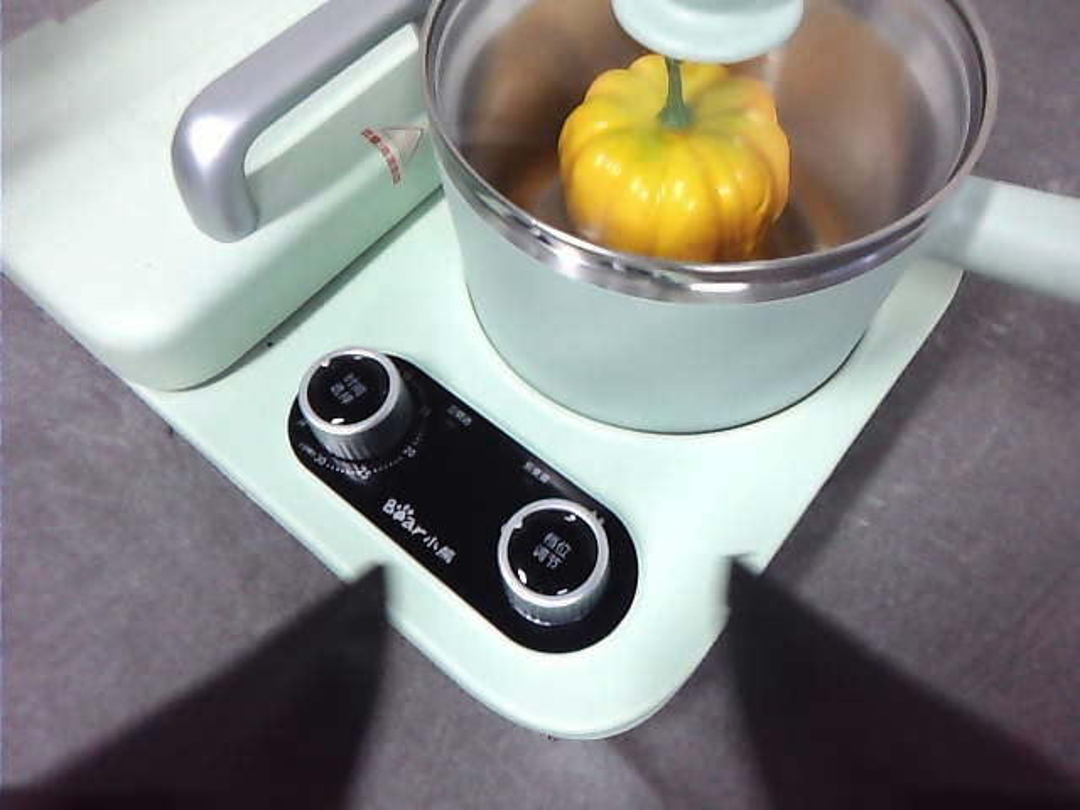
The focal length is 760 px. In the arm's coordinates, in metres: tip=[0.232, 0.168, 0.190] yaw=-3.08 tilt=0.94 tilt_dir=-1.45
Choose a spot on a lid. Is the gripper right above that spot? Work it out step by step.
Lid: at (709, 152)
Where the gripper would land: (583, 716)
Error right in the picture ≈ 0.045 m
Error up in the picture ≈ 0.164 m
Picture right, in the arm's axes = (cos(yaw), sin(yaw)) = (cos(-3.08), sin(-3.08)) = (-0.998, -0.062)
Picture up, in the arm's axes = (-sin(yaw), cos(yaw)) = (0.062, -0.998)
Move = error right × picture right + error up × picture up = 0.045 × (-0.998, -0.062) + 0.164 × (0.062, -0.998) = (-0.035, -0.166) m
Goal = tip + move = (0.232, 0.168) + (-0.035, -0.166) = (0.197, 0.002) m
Length of the move = √((-0.035)² + (-0.166)²) = 0.170 m
Lined up (within 0.02 m)? 0.170 ≥ 0.02, so no
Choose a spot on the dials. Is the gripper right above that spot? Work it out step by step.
Dials: at (356, 404)
Where the gripper would land: (583, 716)
Error right in the picture ≈ -0.071 m
Error up in the picture ≈ 0.089 m
Picture right, in the arm's axes = (cos(yaw), sin(yaw)) = (cos(-3.08), sin(-3.08)) = (-0.998, -0.062)
Picture up, in the arm's axes = (-sin(yaw), cos(yaw)) = (0.062, -0.998)
Move = error right × picture right + error up × picture up = -0.071 × (-0.998, -0.062) + 0.089 × (0.062, -0.998) = (0.076, -0.084) m
Goal = tip + move = (0.232, 0.168) + (0.076, -0.084) = (0.308, 0.084) m
Length of the move = √(0.076² + (-0.084)²) = 0.113 m
Lined up (within 0.02 m)? 0.113 ≥ 0.02, so no
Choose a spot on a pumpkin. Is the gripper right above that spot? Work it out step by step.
Pumpkin: at (675, 161)
Where the gripper would land: (583, 716)
Error right in the picture ≈ 0.034 m
Error up in the picture ≈ 0.160 m
Picture right, in the arm's axes = (cos(yaw), sin(yaw)) = (cos(-3.08), sin(-3.08)) = (-0.998, -0.062)
Picture up, in the arm's axes = (-sin(yaw), cos(yaw)) = (0.062, -0.998)
Move = error right × picture right + error up × picture up = 0.034 × (-0.998, -0.062) + 0.160 × (0.062, -0.998) = (-0.024, -0.162) m
Goal = tip + move = (0.232, 0.168) + (-0.024, -0.162) = (0.208, 0.006) m
Length of the move = √((-0.024)² + (-0.162)²) = 0.164 m
Lined up (within 0.02 m)? 0.164 ≥ 0.02, so no
